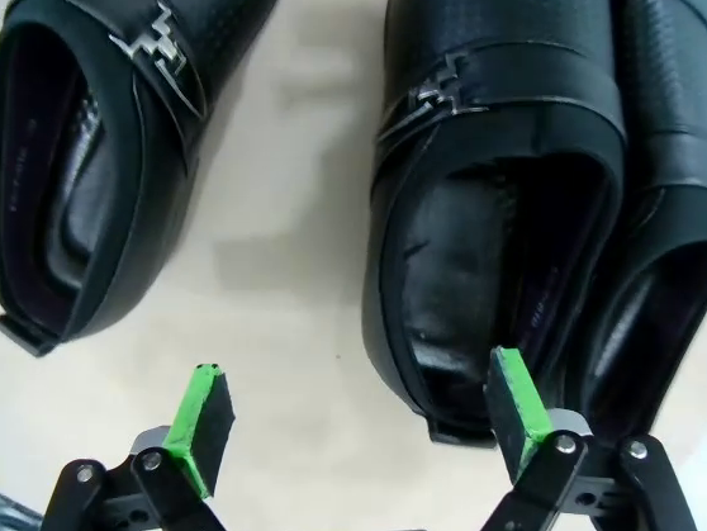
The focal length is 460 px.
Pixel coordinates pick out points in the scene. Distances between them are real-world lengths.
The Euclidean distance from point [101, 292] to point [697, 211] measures 20.5 cm.
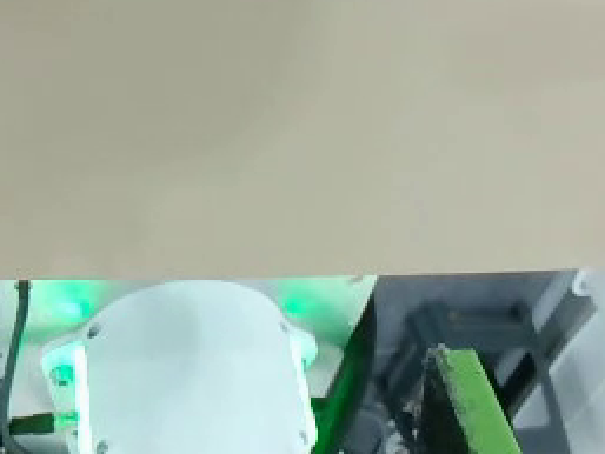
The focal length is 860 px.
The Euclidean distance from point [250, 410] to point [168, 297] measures 8.6 cm.
